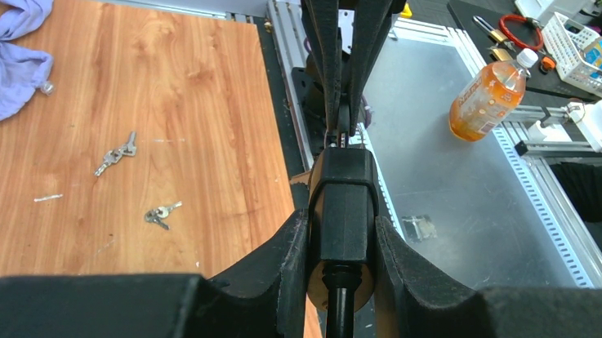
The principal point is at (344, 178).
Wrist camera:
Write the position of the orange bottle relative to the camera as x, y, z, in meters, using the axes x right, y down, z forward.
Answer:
(0.269, -0.150, 0.646)
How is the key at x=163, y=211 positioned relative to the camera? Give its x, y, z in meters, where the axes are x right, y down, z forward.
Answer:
(-0.230, 0.042, 0.447)
